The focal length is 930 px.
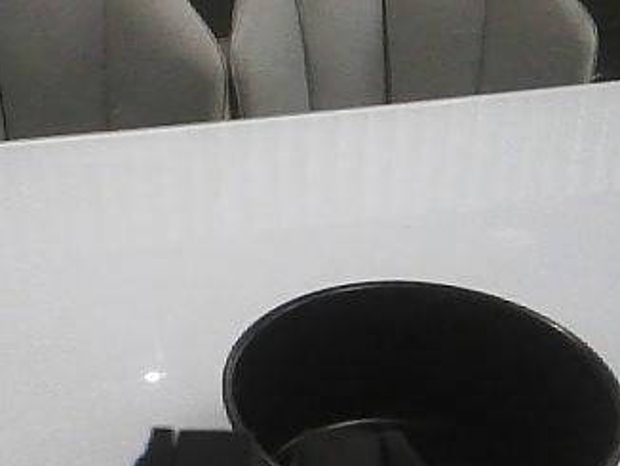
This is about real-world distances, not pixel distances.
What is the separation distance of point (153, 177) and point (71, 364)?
287 millimetres

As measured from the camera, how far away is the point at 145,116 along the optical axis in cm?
108.8

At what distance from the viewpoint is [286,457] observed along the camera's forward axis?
0.486 metres

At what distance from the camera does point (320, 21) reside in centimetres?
119.4

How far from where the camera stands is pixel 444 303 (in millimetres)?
478

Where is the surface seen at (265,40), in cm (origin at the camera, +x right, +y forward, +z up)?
(-5.3, 111.4, 22.5)

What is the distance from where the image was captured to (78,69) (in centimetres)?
108.3

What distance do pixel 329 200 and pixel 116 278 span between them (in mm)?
209

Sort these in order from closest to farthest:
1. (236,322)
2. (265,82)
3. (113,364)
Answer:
(113,364)
(236,322)
(265,82)

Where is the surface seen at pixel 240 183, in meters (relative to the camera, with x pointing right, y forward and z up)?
(-0.061, 0.818, 0.043)

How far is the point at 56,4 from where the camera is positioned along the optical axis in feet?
3.512

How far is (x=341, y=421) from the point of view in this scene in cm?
51.0

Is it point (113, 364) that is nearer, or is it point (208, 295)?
point (113, 364)

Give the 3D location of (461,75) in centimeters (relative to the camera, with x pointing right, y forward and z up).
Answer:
(20.0, 126.7, 20.8)

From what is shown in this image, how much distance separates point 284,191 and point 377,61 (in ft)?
1.642

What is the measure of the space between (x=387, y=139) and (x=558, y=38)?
0.404 metres

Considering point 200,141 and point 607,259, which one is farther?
point 200,141

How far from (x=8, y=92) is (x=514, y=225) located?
62.5 centimetres

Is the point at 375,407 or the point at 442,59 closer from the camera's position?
the point at 375,407

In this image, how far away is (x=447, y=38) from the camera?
1257 mm

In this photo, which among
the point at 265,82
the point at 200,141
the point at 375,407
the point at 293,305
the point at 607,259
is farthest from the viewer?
the point at 265,82

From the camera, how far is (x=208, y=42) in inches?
41.63

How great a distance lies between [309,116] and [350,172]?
0.142 metres
